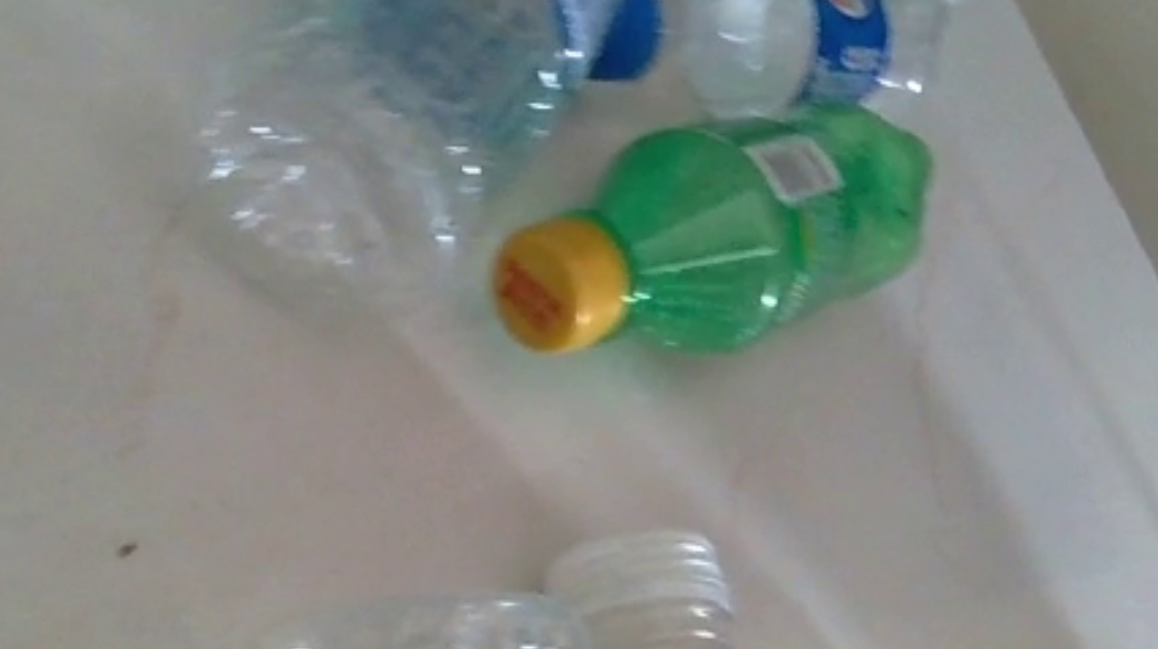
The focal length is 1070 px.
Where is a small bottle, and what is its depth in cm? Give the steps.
Location: (721, 232)
Edges: (694, 126), (732, 348)
Apparent size = √((732 − 694)² + (348 − 126)²) = 225 px
True size ≈ 5.7 cm
Distance from the camera = focal length × true size ÷ apparent size = 1070 × 5.7 ÷ 225 = 27.1 cm
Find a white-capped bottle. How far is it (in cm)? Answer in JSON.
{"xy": [770, 28], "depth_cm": 32.8}
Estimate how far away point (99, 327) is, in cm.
20.8
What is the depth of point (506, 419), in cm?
26.3
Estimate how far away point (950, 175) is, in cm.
47.3
